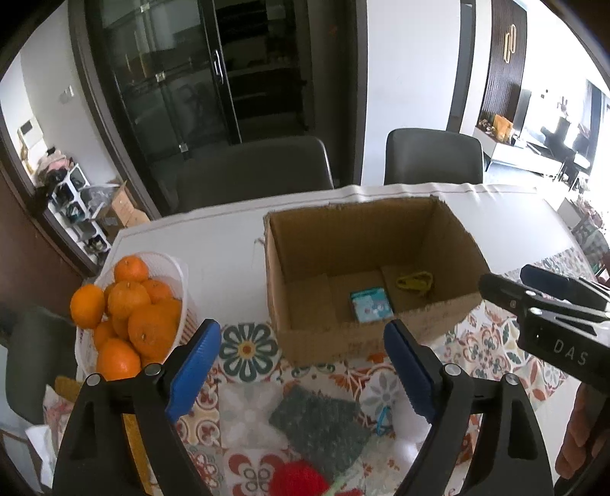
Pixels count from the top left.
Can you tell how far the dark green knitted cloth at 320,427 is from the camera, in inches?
About 9.0 in from the camera.
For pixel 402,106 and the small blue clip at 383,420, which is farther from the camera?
Pixel 402,106, it's more distant.
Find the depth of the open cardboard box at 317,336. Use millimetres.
It's about 188 mm away.
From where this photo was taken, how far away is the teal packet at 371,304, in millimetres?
About 317 mm from the camera.
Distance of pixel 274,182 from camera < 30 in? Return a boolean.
True
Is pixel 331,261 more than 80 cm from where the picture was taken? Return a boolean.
False
